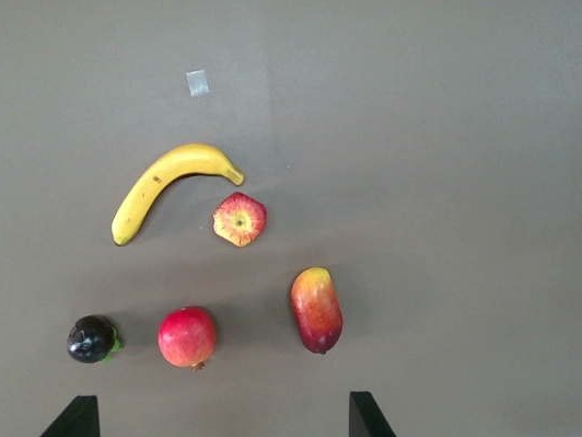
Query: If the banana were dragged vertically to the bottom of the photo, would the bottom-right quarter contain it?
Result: No
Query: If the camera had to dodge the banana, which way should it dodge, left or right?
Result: Right
